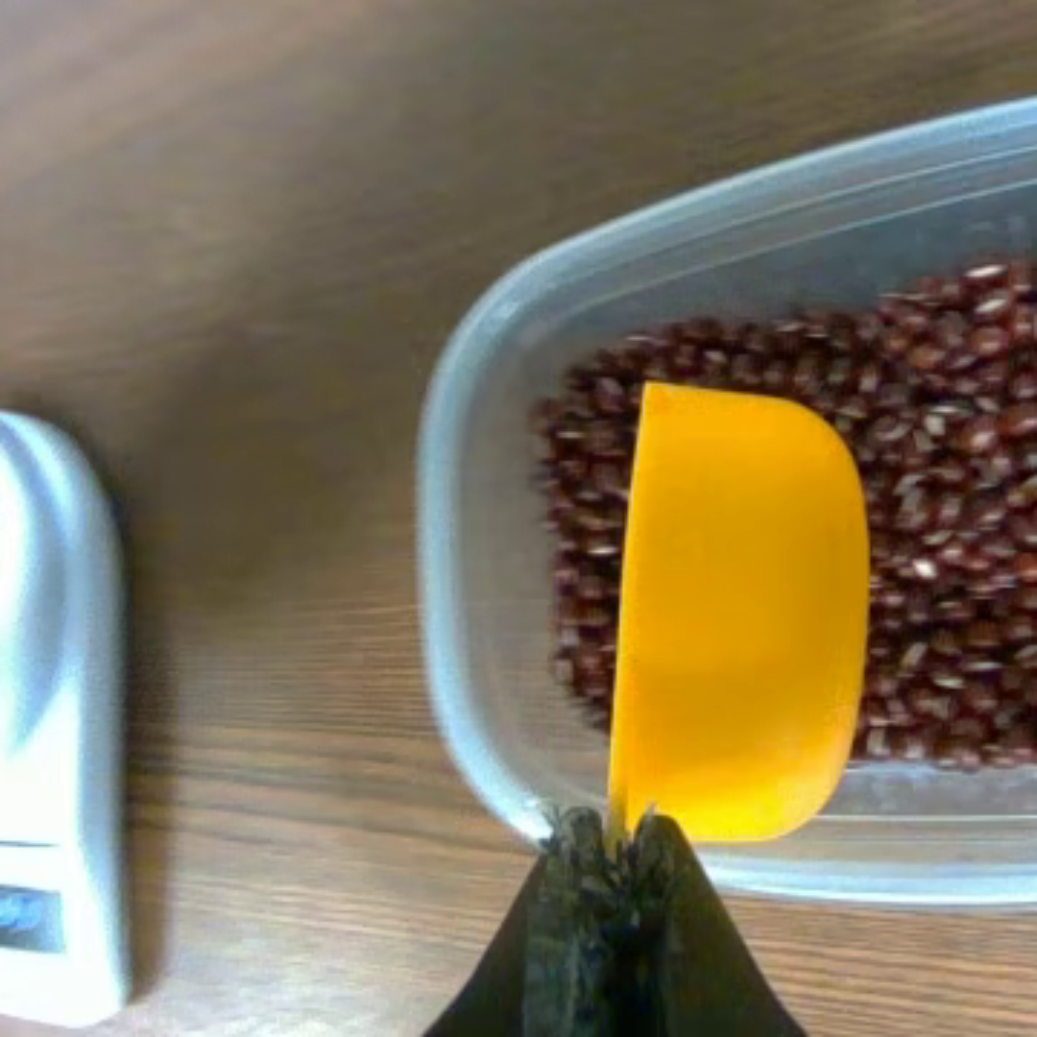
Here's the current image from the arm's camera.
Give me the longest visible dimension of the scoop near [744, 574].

About 5.5 centimeters.

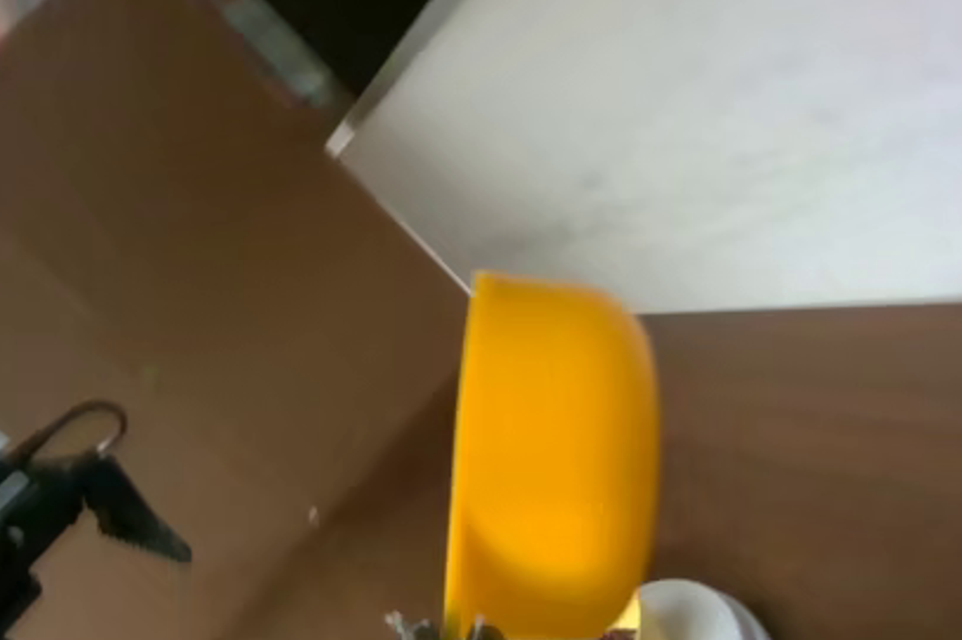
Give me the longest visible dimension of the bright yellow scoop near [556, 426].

About 5.5 centimeters.

